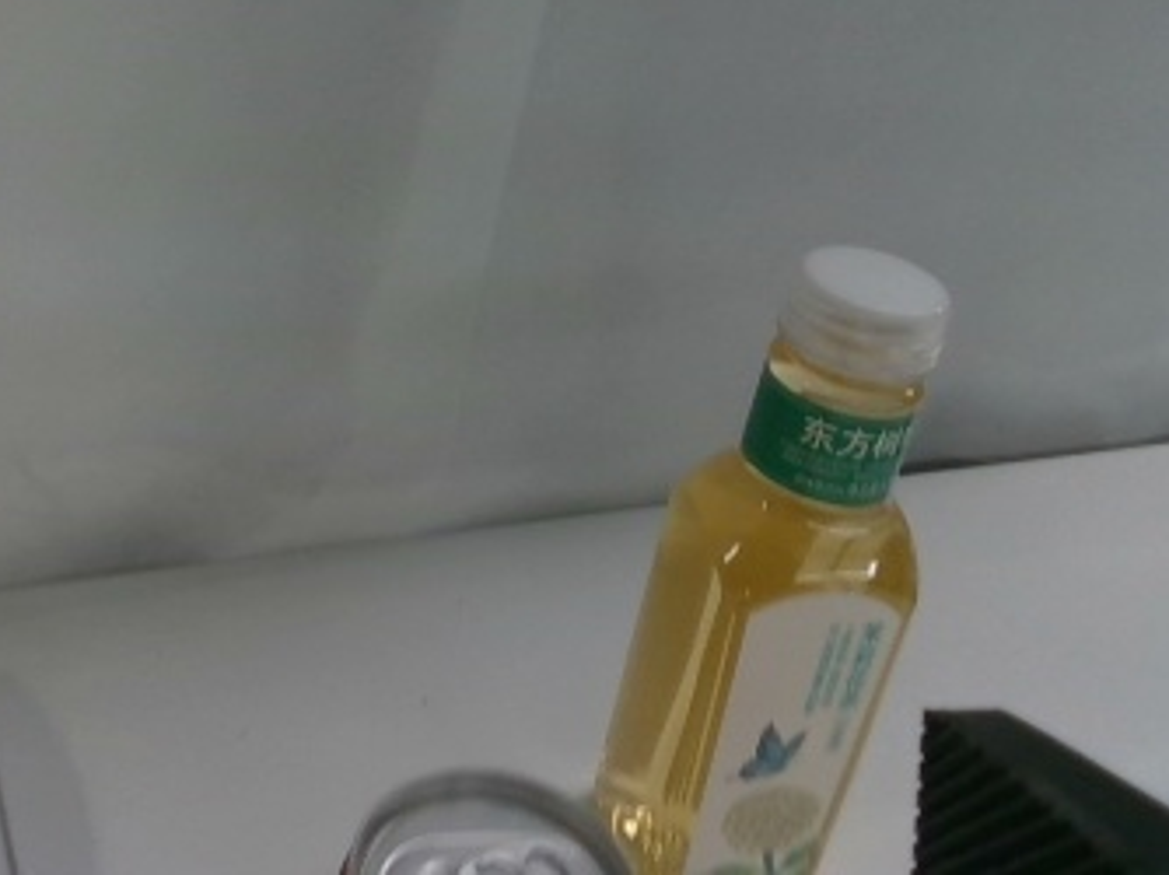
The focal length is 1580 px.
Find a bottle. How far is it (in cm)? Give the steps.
Position in the image: (785, 579)
Opposite edges: (661, 534), (911, 605)
Size in the image = sqrt((911 - 661)**2 + (605 - 534)**2) = 260 px
True size ~ 6.0 cm
Depth = focal length * true size / size in the image = 1580 * 6.0 / 260 = 36.5 cm
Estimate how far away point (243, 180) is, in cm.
49.9
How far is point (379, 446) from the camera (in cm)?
57.8
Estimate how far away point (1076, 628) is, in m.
0.57
